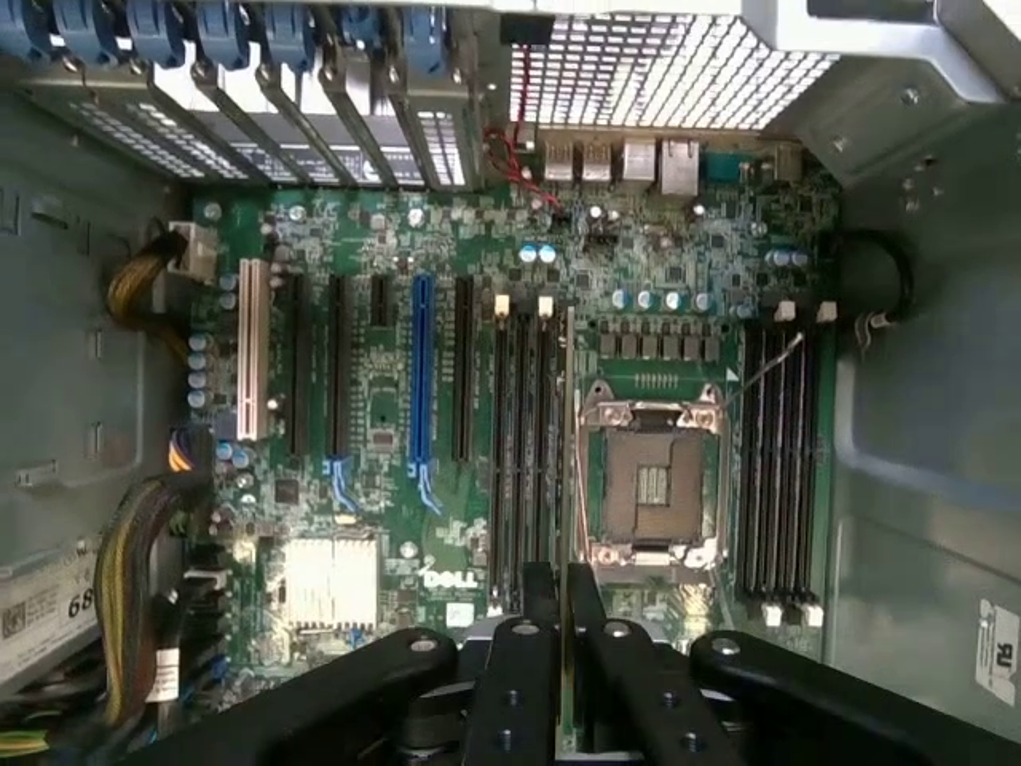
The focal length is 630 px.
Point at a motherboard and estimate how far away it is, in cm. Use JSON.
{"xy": [452, 390], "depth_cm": 30.9}
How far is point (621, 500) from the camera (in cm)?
31.3
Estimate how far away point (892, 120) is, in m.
0.210
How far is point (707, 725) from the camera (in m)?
0.077
